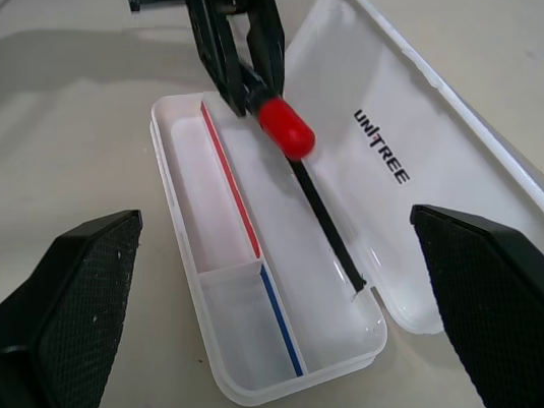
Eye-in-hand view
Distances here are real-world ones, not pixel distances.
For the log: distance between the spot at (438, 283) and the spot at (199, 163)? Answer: 19.2 centimeters
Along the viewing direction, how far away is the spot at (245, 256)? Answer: 22.4 centimeters
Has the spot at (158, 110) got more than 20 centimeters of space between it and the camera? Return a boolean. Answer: true
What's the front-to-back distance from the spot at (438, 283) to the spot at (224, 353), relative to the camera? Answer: 9.6 centimeters
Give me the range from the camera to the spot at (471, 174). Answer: 18.7 centimeters
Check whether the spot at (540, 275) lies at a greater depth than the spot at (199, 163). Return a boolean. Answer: false
